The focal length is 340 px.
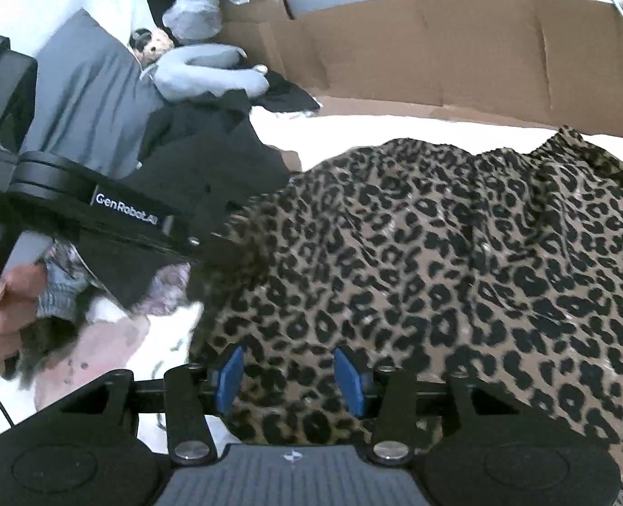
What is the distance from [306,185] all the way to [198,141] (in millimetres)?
183

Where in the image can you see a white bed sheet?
(389, 132)

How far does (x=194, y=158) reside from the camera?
1.430ft

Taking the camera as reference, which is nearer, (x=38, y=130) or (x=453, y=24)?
(x=453, y=24)

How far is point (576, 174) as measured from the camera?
0.278 m

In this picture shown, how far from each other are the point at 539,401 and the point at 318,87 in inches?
30.73

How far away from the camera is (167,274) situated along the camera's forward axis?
0.383 meters

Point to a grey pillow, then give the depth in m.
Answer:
(89, 94), 0.585 m

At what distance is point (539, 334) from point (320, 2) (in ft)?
2.416

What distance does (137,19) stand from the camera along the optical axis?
66.2 centimetres

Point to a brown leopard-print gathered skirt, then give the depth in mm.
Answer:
[456, 255], 271 mm

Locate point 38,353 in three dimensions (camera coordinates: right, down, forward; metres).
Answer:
(-0.429, 0.152, 0.382)

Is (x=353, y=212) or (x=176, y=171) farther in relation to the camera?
(x=176, y=171)

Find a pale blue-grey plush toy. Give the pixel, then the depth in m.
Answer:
(206, 73), 0.624 m

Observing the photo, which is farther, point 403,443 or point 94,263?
point 94,263

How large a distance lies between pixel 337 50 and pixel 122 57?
51.1 cm

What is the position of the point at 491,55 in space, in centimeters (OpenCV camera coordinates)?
(28.5, -31.4, 40.8)

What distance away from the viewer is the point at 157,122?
2.095 ft

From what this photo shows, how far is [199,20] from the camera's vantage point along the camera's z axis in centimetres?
66.6

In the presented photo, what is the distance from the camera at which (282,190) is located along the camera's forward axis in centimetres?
39.0

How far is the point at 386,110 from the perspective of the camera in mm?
600
